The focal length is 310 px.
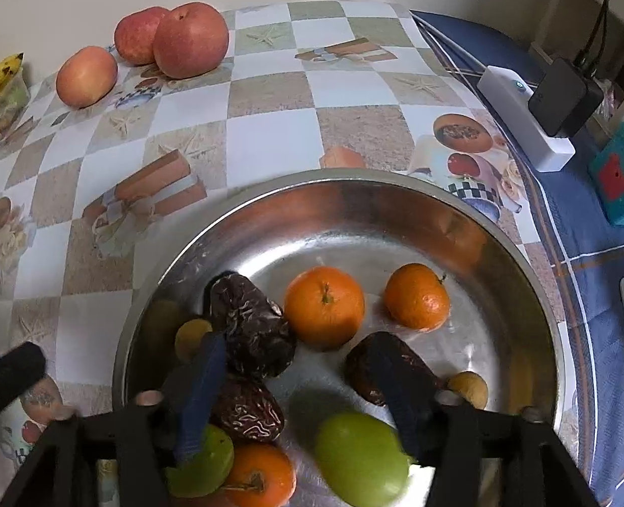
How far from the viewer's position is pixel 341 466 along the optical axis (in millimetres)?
113

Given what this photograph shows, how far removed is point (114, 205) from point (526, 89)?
1.267ft

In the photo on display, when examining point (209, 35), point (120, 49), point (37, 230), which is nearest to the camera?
point (37, 230)

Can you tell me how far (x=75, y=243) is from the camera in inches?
7.26

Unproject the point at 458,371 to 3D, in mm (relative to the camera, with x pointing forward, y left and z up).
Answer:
(155, -86, -68)

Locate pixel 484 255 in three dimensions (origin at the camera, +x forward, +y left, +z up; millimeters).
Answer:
(160, -101, -1)

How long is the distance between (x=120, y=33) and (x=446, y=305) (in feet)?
1.316

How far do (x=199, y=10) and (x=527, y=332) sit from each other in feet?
1.177

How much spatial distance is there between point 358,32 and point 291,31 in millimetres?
77

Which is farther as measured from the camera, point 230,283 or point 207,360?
point 230,283

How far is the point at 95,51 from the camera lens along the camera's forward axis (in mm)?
214

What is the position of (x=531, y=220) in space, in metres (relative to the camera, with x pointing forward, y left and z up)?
(0.193, -0.169, 0.026)

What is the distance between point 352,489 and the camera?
0.106 metres

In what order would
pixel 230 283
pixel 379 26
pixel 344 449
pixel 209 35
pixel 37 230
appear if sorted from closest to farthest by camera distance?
pixel 344 449 < pixel 230 283 < pixel 37 230 < pixel 209 35 < pixel 379 26

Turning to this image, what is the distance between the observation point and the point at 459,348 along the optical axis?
16.0cm

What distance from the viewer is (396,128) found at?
21.2cm

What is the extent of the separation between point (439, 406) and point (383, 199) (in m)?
0.120

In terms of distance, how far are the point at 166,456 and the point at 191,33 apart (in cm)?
29.9

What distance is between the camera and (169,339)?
147mm

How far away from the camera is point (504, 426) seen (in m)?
0.067

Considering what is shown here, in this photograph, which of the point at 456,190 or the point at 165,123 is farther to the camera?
the point at 165,123

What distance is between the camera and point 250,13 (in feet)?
0.995

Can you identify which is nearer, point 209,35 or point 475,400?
point 475,400
